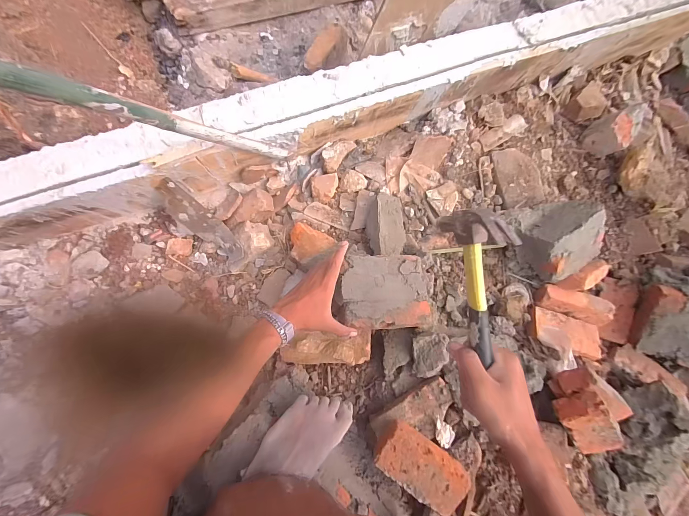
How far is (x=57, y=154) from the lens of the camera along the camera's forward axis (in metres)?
0.55

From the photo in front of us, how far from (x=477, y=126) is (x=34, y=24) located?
129.1 cm

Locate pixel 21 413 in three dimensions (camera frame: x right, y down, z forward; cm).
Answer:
(-69.1, 33.2, 64.2)

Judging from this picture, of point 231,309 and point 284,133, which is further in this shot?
point 231,309

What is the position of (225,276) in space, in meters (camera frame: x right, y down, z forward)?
(-0.282, 0.045, 0.711)

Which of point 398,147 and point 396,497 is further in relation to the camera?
point 398,147

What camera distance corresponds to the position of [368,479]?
574 mm

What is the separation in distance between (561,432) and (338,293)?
0.48m

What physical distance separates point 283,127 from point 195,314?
462 millimetres

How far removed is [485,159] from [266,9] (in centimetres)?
74.4

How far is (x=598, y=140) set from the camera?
2.502 feet

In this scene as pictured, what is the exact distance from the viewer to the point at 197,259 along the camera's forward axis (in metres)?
0.71

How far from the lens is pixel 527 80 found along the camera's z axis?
778mm

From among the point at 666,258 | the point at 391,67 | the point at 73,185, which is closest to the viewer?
the point at 73,185

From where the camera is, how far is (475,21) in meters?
0.95

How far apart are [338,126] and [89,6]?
0.89 m

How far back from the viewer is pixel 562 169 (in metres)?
0.79

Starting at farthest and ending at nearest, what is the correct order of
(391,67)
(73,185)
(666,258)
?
(666,258) → (391,67) → (73,185)

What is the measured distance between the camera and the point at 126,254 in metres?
0.70

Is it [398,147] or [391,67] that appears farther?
[398,147]

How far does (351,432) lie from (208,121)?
0.67m

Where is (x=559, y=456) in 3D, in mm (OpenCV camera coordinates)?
(387, 358, 542)

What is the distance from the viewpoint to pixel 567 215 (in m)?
0.66
